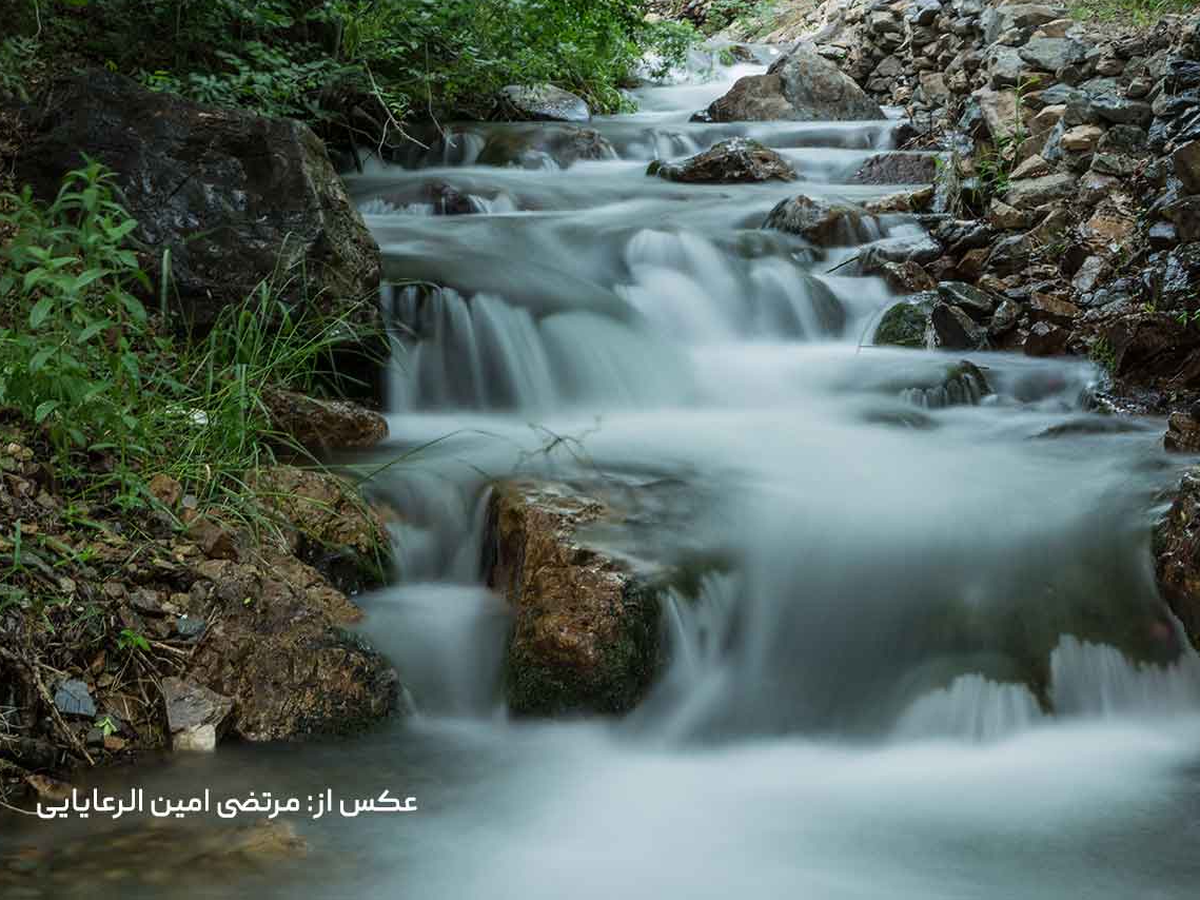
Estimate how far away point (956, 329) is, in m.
6.730
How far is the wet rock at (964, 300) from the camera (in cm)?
685.2
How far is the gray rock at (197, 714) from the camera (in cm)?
329.3
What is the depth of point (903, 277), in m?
7.375
